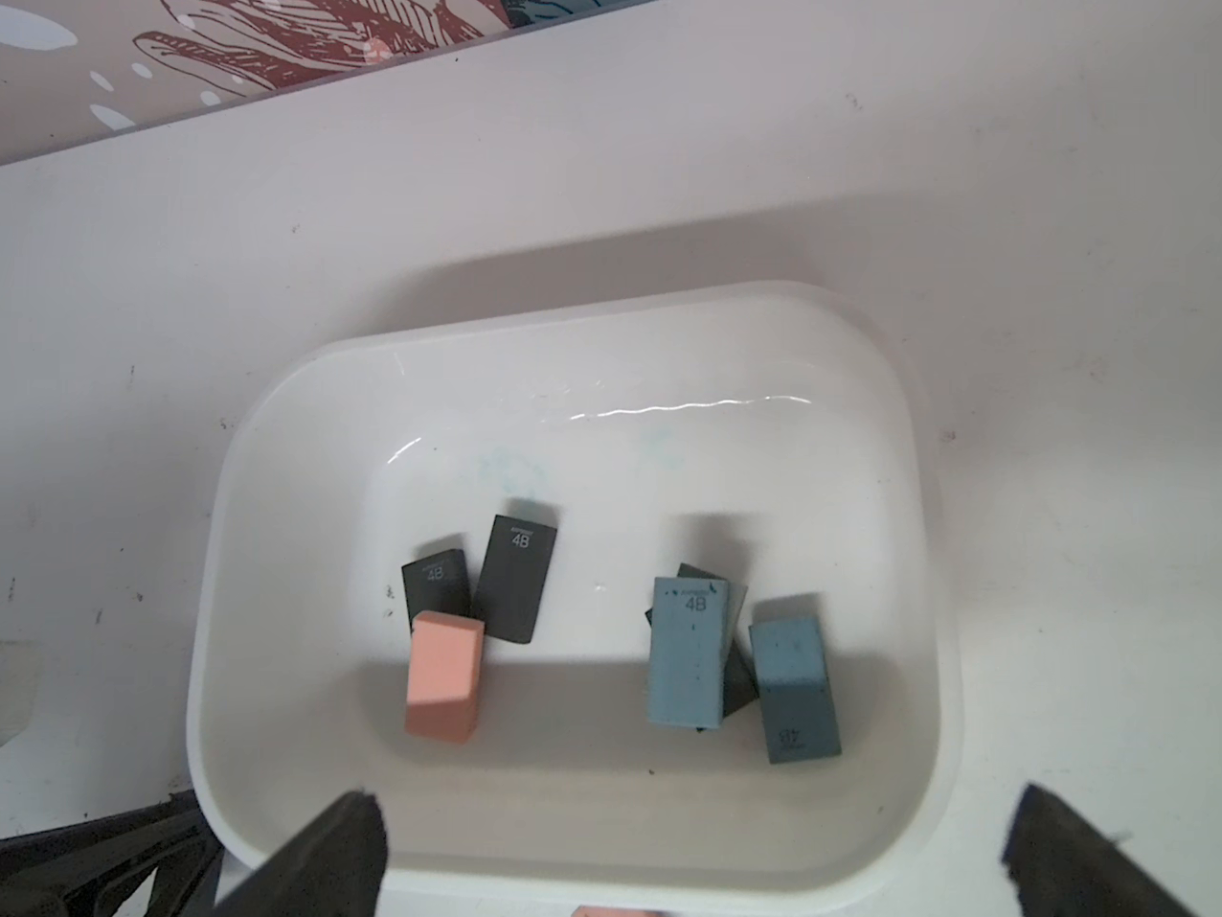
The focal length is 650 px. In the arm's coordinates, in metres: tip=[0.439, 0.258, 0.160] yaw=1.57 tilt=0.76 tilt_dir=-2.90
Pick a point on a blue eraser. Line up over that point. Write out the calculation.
Blue eraser: at (787, 641)
Spot straight below the gripper: (784, 724)
Offset right in the image ~ 0.002 m
Offset up in the image ~ 0.026 m
Image right, in the arm's axes = (cos(yaw), sin(yaw)) = (cos(1.57), sin(1.57)) = (0.001, 1.000)
Image up, in the arm's axes = (-sin(yaw), cos(yaw)) = (-1.000, 0.001)
Move = offset right * image right + offset up * image up = 0.002 * (0.001, 1.000) + 0.026 * (-1.000, 0.001) = (-0.026, 0.002) m
Target = tip + move = (0.439, 0.258) + (-0.026, 0.002) = (0.413, 0.260) m
Length of the move = sqrt((-0.026)**2 + 0.002**2) = 0.026 m
Lined up already (within 0.02 m)? 0.026 >= 0.02, so no
